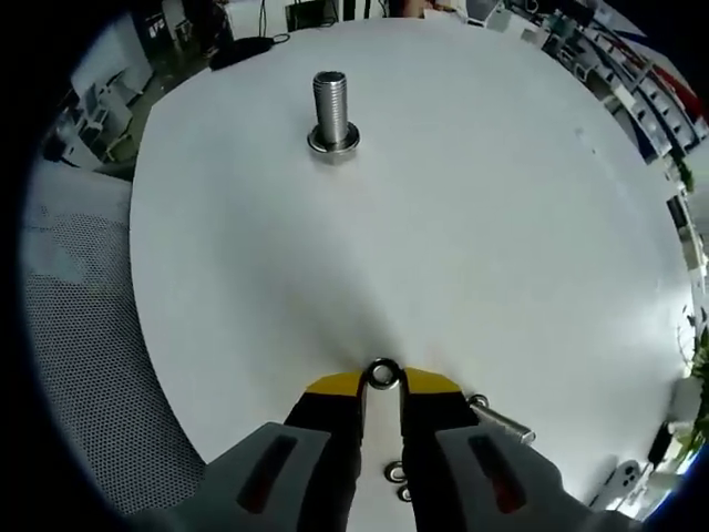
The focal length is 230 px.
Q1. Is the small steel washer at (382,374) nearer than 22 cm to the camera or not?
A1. Yes

